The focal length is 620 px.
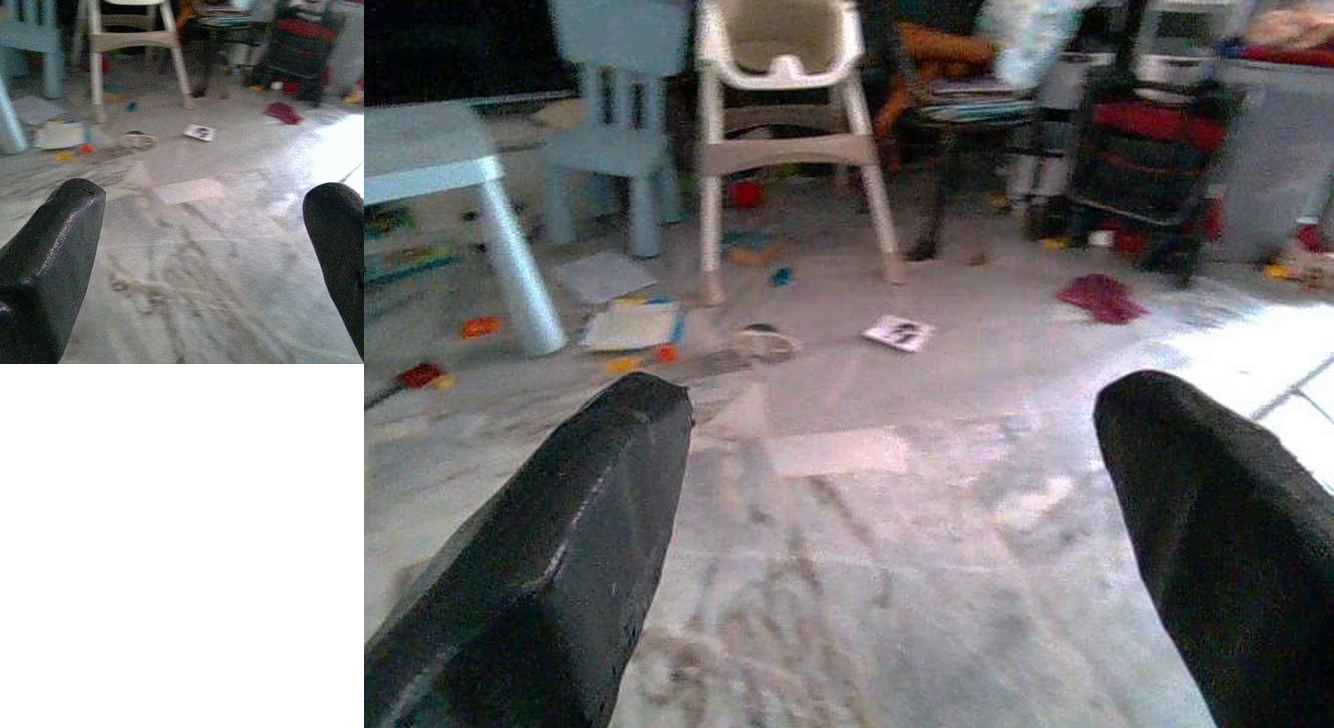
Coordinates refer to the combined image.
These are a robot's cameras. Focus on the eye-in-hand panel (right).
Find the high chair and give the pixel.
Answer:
[782,91]

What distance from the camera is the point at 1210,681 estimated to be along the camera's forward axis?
0.241ft

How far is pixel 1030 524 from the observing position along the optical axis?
3.346 ft

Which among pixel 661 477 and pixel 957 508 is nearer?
pixel 661 477

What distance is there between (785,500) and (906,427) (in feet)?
0.958

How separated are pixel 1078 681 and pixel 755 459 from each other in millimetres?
617

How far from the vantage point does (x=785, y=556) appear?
0.955m

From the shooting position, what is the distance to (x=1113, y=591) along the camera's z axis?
92.5 cm

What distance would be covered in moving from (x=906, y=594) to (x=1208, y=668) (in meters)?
0.895

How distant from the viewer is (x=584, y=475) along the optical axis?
67mm

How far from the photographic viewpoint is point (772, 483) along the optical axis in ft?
3.519

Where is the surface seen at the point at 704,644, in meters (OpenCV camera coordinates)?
(-0.203, 0.391, 0.847)

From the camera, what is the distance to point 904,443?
1.162 meters

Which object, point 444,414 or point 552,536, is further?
point 444,414

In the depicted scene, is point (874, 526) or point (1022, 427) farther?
point (1022, 427)

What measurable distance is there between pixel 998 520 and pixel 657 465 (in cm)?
101.3

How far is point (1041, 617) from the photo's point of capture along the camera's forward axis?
0.890m

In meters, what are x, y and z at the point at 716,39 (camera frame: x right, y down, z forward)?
(-0.311, -0.744, 1.402)
